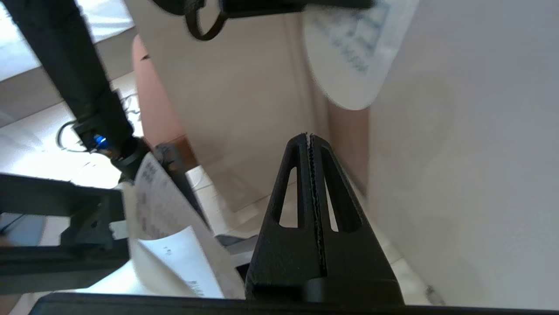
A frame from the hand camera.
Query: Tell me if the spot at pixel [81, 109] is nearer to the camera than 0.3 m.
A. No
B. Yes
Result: A.
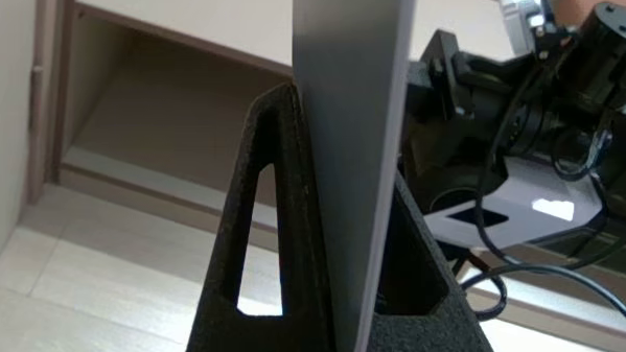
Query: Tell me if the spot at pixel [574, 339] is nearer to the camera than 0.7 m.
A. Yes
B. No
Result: B.
